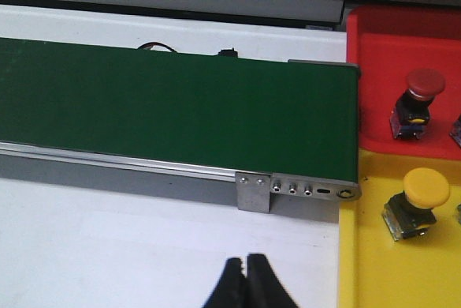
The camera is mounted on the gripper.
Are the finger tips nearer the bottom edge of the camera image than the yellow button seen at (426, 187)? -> yes
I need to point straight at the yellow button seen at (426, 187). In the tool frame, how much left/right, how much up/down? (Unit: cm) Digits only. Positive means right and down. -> [14.8, 4.9]
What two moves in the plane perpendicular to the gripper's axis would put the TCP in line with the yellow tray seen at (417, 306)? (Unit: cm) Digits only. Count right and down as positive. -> [15.0, 15.4]
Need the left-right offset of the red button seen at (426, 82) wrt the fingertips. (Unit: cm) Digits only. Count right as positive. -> 17.8
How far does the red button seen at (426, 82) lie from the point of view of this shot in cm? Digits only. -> 39.0
